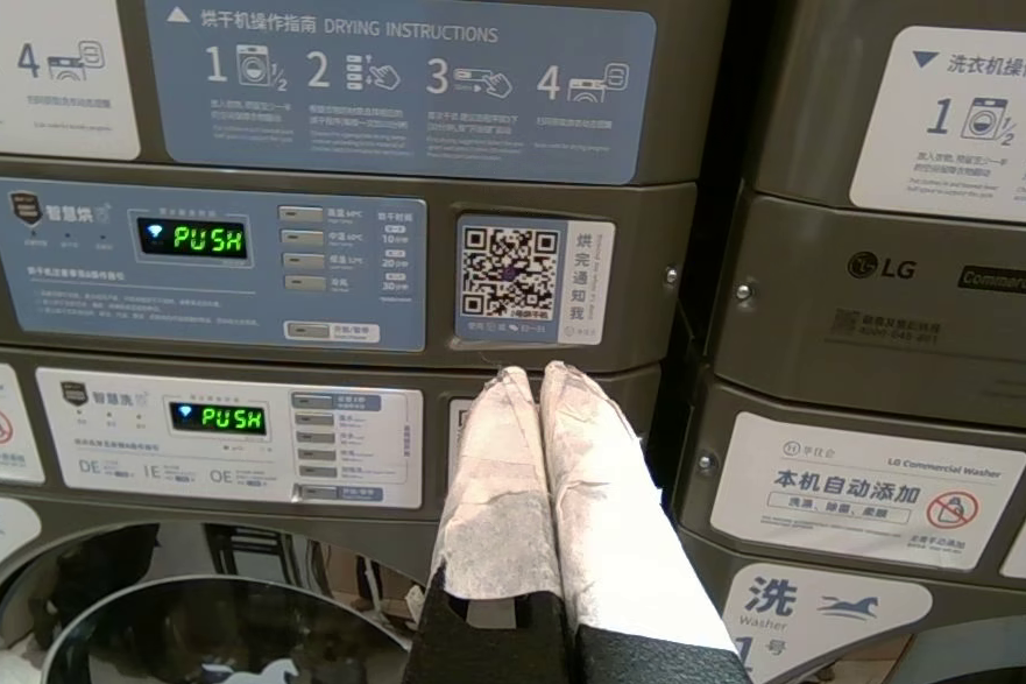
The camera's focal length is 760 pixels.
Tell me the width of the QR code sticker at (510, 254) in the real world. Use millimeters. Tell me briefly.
Side to side, the width of the QR code sticker at (510, 254) is about 63 millimeters.
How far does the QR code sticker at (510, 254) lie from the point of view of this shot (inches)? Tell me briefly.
Measured from the camera, the QR code sticker at (510, 254) is 19 inches away.
